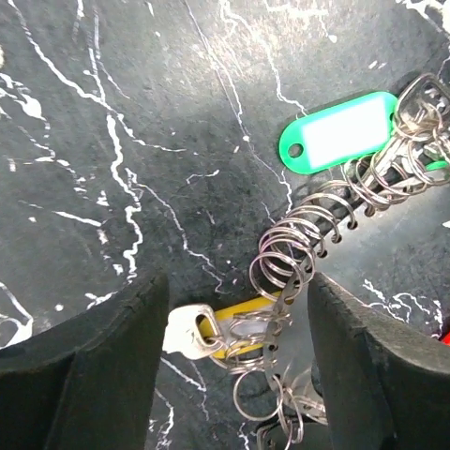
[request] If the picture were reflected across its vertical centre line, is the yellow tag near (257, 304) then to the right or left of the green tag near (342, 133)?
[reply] right
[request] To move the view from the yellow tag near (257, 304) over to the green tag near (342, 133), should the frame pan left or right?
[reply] right
